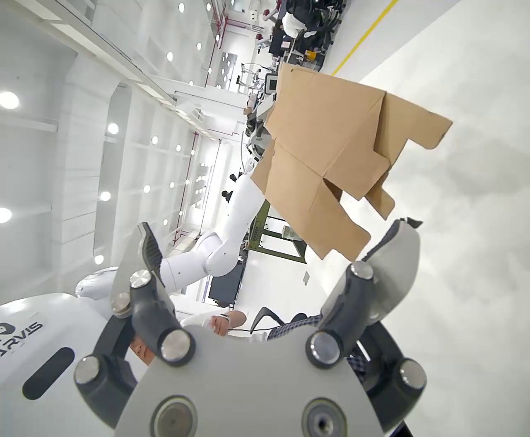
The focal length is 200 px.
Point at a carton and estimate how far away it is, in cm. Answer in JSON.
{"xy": [339, 135], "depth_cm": 16.6}
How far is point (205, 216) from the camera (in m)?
6.693
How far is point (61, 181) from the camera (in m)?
3.218
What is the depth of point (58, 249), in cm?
332.1
